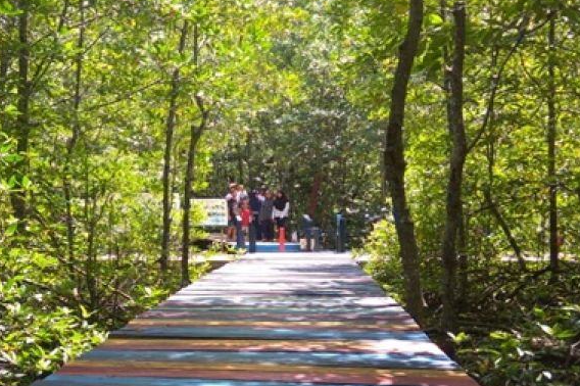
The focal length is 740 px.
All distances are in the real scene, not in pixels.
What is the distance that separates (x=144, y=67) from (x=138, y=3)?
1176 millimetres

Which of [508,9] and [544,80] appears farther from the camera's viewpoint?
[544,80]

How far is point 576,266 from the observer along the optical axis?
9977mm

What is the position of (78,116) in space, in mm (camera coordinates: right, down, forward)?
(-3074, -1099, 10636)

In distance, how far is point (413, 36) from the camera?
8.43m

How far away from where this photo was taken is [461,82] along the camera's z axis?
28.9 ft

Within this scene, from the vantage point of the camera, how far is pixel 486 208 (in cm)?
1109

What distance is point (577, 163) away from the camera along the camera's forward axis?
37.6 ft

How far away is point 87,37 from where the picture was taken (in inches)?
483

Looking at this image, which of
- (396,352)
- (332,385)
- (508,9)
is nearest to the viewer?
(332,385)

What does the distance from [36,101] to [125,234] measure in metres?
3.17

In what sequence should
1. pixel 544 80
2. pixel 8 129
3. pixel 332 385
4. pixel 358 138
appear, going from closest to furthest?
1. pixel 332 385
2. pixel 8 129
3. pixel 544 80
4. pixel 358 138

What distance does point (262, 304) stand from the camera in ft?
23.1

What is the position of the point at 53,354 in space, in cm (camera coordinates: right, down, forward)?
(-196, 133, 586)

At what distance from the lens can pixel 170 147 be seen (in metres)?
12.8

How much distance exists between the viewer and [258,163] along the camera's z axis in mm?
30680

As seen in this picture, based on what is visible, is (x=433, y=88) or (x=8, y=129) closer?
(x=8, y=129)

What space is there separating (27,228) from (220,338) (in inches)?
193

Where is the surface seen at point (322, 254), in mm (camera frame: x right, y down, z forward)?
(661, 1326, 15787)

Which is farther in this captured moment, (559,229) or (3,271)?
(559,229)

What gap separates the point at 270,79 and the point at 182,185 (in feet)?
10.5

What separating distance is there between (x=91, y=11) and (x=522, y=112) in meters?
6.72

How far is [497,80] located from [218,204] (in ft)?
49.3
